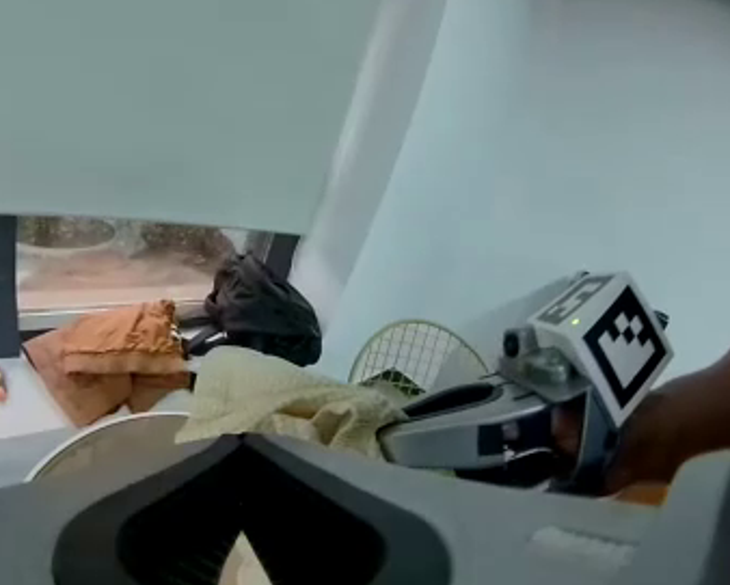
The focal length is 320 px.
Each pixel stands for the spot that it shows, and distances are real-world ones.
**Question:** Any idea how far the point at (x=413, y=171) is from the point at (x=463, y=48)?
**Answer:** 473 mm

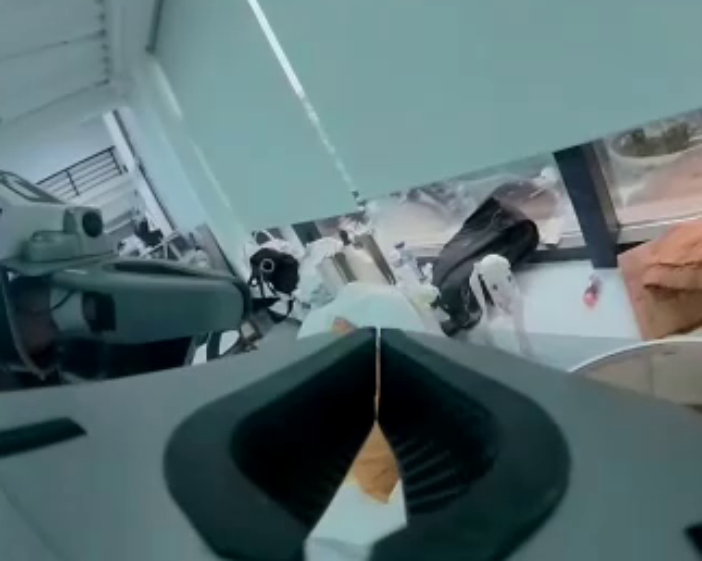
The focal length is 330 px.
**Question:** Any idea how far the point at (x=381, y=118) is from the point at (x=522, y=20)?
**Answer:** 556 mm

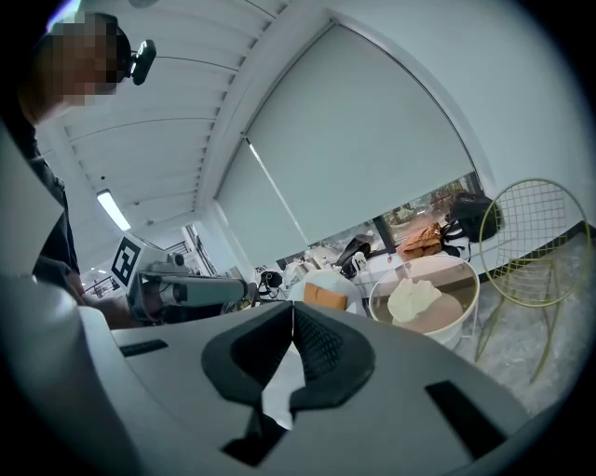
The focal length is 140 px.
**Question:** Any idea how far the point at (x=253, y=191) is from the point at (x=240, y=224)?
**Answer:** 877 mm

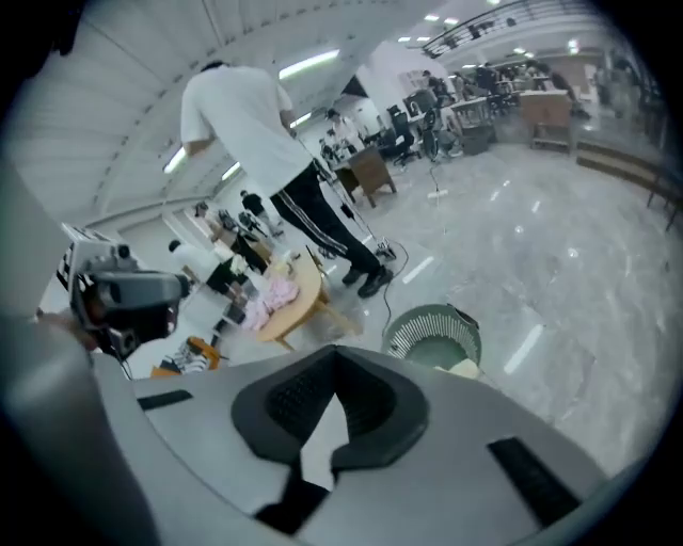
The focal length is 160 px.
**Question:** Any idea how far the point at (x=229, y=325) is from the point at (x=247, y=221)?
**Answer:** 3964 mm

